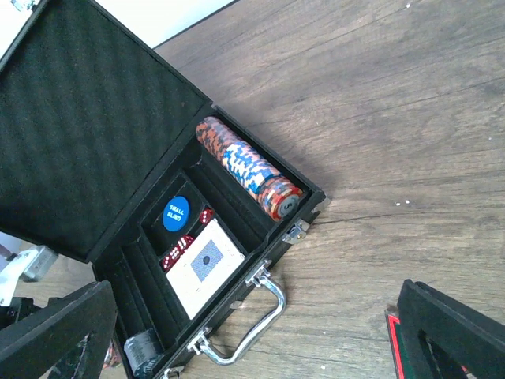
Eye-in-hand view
After turning the picture upside down, would the blue disc end up nearer the bottom edge than the case handle? Return JSON.
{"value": "yes"}
If this image loads line by line from the bottom up, which of the blue disc or the case handle appears on screen first? Return JSON.
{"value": "the case handle"}
